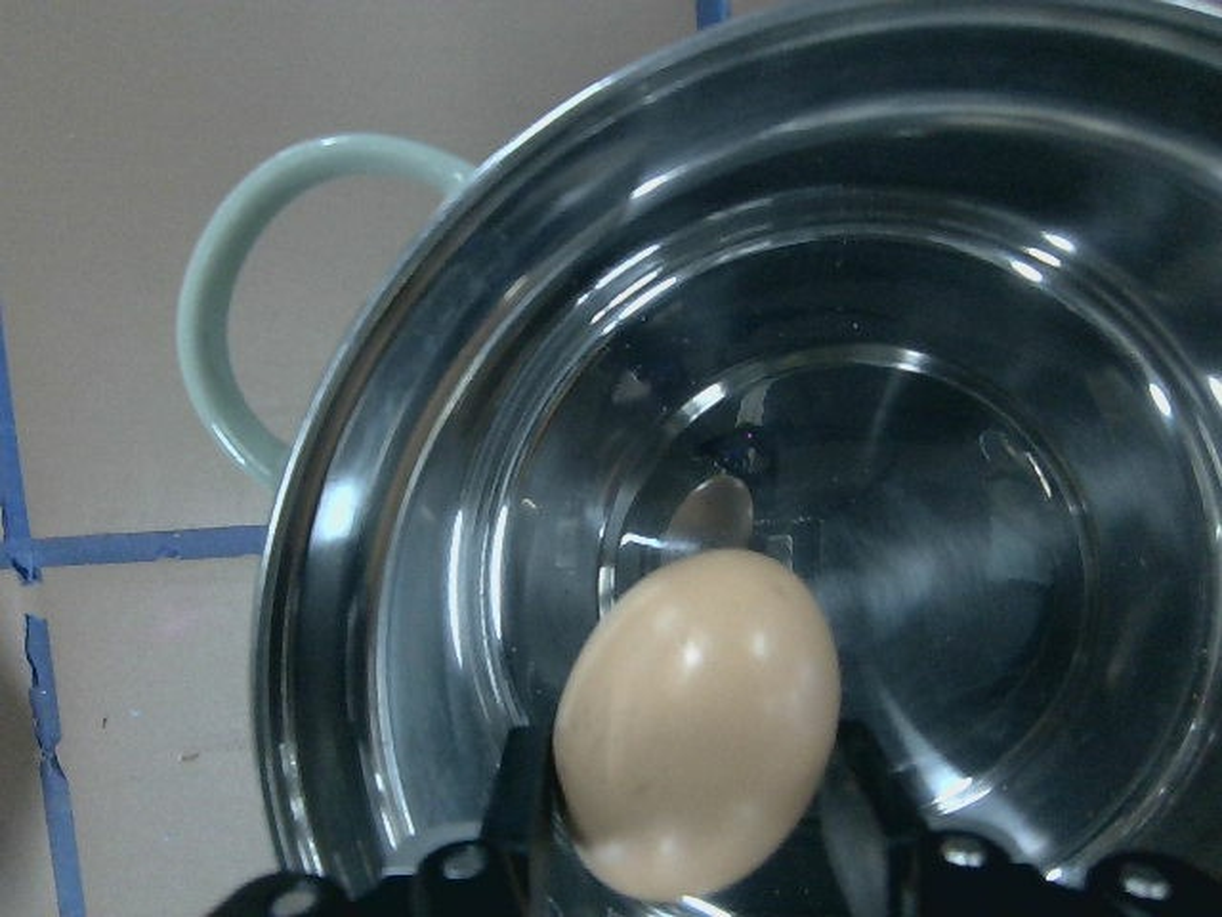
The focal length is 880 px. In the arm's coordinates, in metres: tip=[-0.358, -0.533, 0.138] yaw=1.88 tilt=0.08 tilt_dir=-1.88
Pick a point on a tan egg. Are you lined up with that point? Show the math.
Tan egg: at (695, 728)
Going straight down, the gripper lands at: (684, 778)
Gap right in the picture ~ 0.002 m
Gap up in the picture ~ 0.015 m
Picture right, in the arm's axes = (cos(yaw), sin(yaw)) = (cos(1.88), sin(1.88)) = (-0.304, 0.953)
Picture up, in the arm's axes = (-sin(yaw), cos(yaw)) = (-0.953, -0.304)
Move = gap right * picture right + gap up * picture up = 0.002 * (-0.304, 0.953) + 0.015 * (-0.953, -0.304) = (-0.015, -0.003) m
Target = tip + move = (-0.358, -0.533) + (-0.015, -0.003) = (-0.373, -0.536) m
Distance to move = sqrt((-0.015)**2 + (-0.003)**2) = 0.015 m
Lined up (within 0.02 m)? 0.015 < 0.02, so yes
